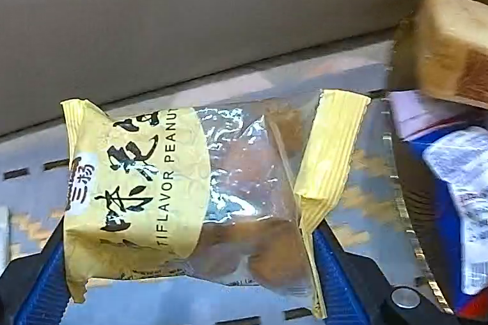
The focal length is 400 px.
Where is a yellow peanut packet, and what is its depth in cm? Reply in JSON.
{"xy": [226, 191], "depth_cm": 9.9}
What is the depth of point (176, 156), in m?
0.106
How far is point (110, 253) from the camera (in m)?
0.100
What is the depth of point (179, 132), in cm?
11.0
